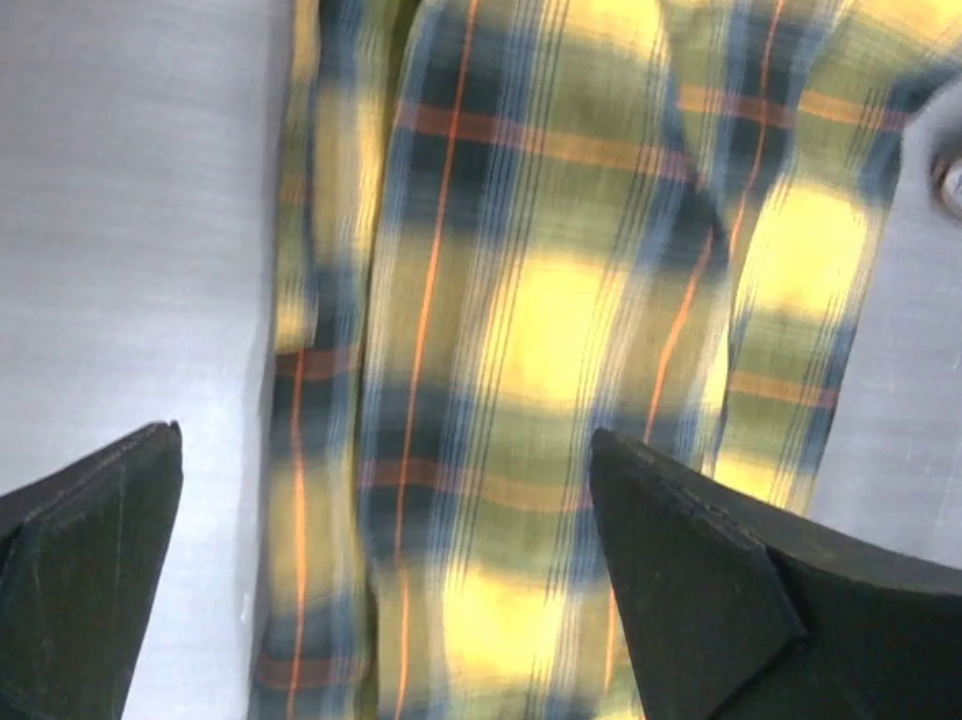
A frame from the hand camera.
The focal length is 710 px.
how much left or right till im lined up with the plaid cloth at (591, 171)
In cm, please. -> Around 7.4 cm right.
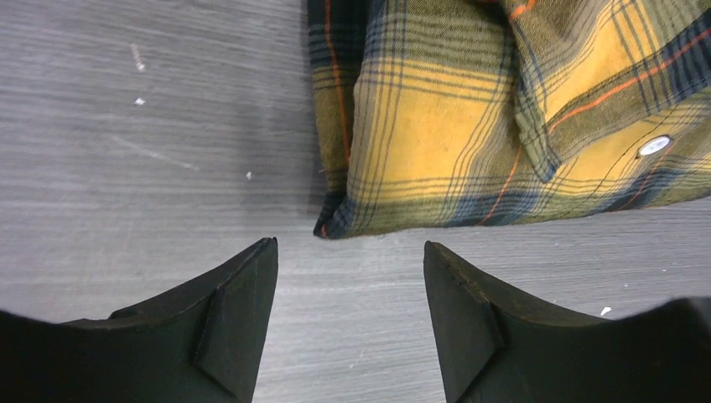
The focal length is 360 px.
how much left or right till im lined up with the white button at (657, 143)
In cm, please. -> Around 14.8 cm right.
